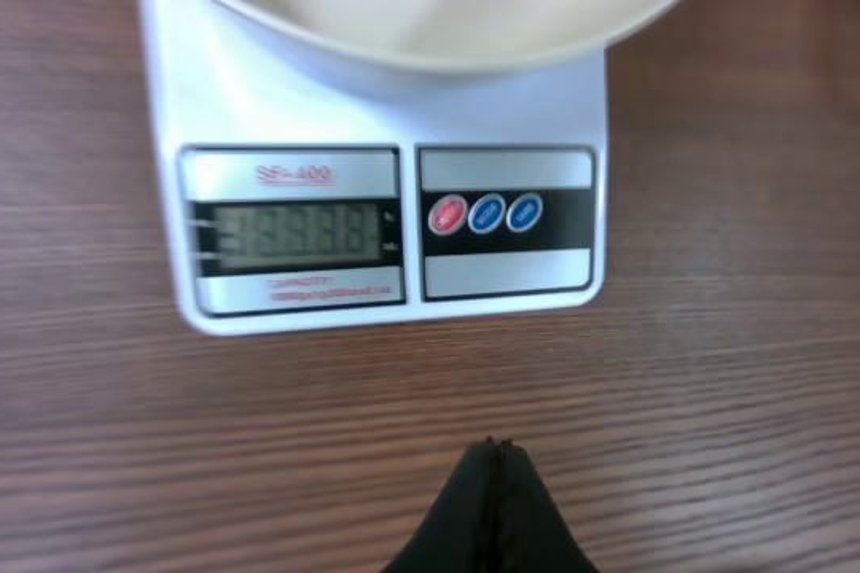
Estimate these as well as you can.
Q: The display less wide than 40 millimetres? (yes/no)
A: yes
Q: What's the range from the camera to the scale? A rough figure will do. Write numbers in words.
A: one hundred eighty-one millimetres
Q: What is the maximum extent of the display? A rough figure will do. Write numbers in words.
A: fifty-one millimetres
